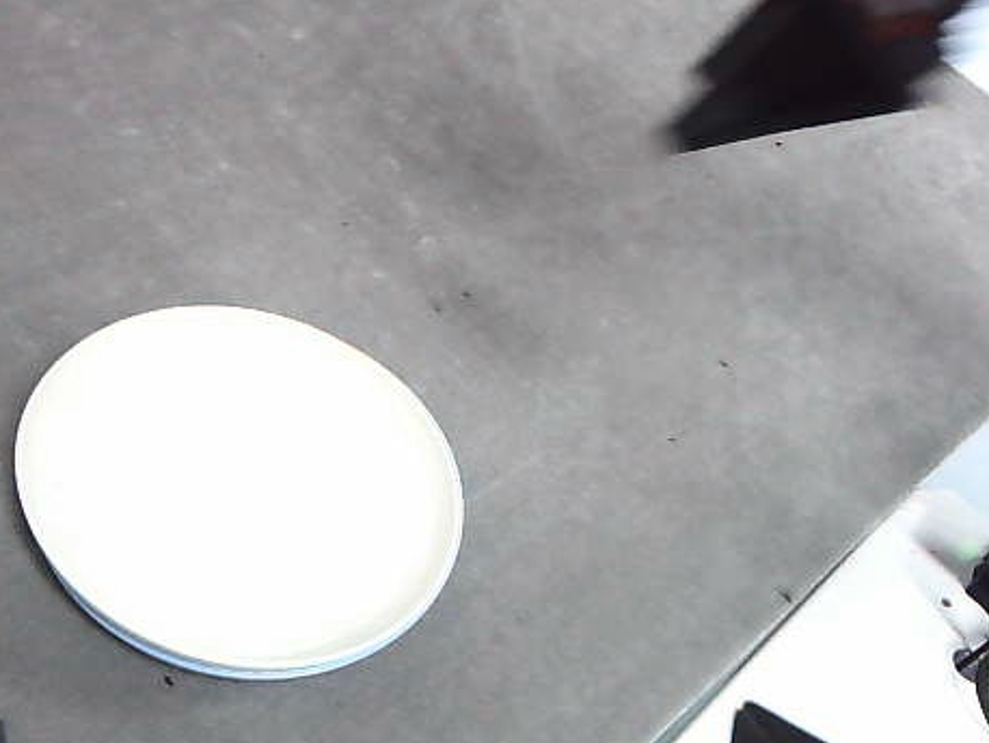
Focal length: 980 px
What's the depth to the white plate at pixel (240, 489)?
471 millimetres

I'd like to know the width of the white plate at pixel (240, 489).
211 millimetres

